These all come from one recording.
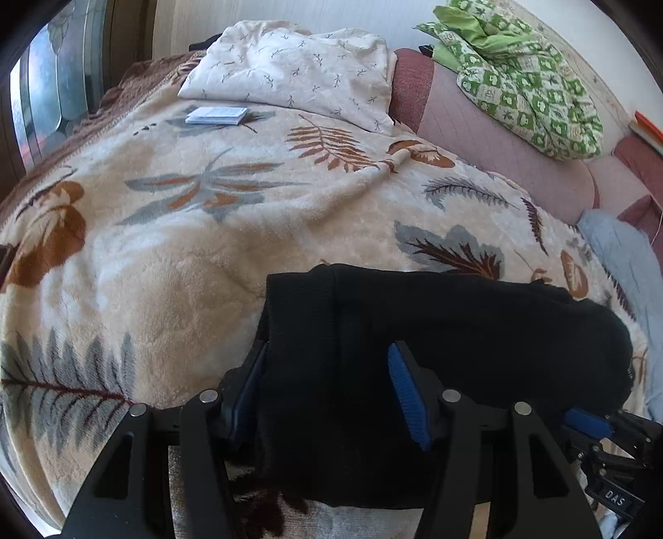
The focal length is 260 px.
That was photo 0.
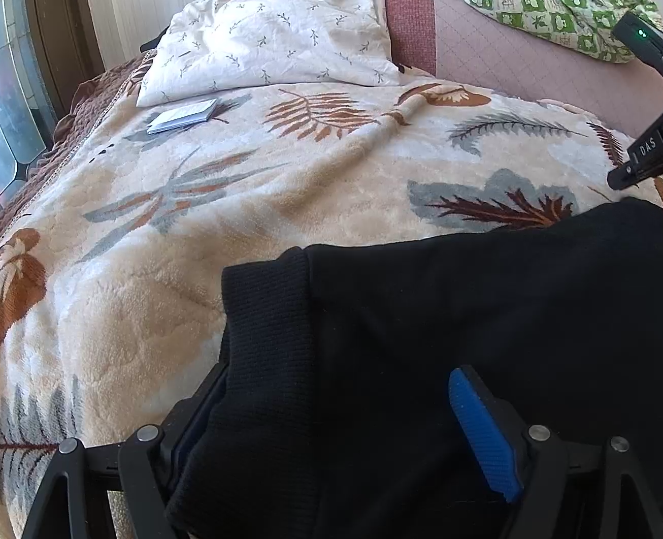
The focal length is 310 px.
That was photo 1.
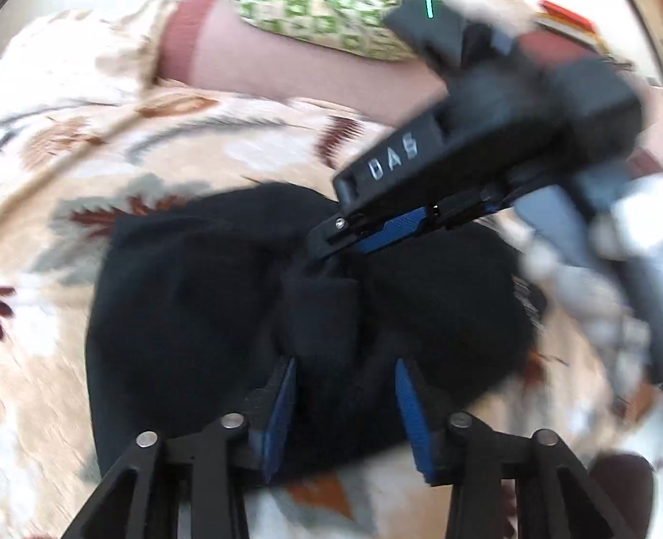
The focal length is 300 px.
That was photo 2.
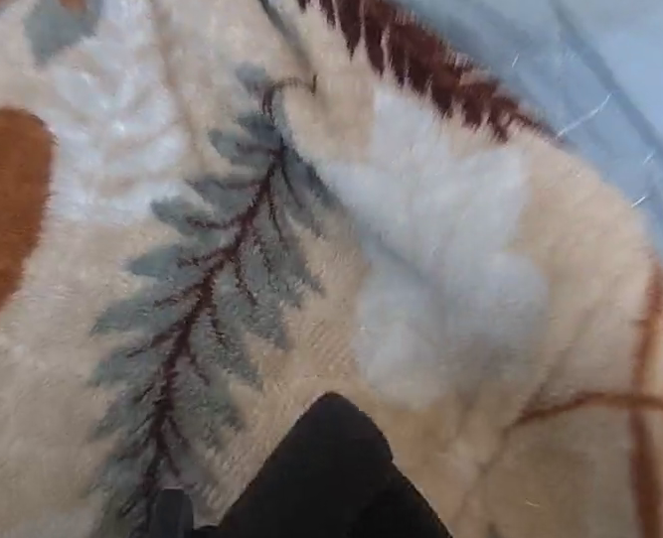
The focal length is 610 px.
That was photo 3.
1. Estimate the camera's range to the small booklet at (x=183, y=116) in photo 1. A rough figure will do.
approx. 317 mm
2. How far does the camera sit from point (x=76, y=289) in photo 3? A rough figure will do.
approx. 183 mm
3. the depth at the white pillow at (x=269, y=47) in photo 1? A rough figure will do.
approx. 347 mm
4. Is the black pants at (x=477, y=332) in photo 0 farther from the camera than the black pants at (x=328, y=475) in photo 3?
yes
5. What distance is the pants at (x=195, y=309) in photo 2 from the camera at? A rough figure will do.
approx. 134 mm
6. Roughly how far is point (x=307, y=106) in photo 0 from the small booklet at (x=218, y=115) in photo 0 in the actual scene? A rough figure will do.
approx. 146 mm
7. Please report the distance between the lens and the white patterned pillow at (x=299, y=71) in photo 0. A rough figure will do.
approx. 321 mm
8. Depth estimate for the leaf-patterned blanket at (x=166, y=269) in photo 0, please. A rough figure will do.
approx. 106 mm
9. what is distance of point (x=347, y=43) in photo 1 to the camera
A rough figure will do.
approx. 351 mm
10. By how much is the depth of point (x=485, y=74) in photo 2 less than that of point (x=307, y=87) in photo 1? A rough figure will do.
292 mm
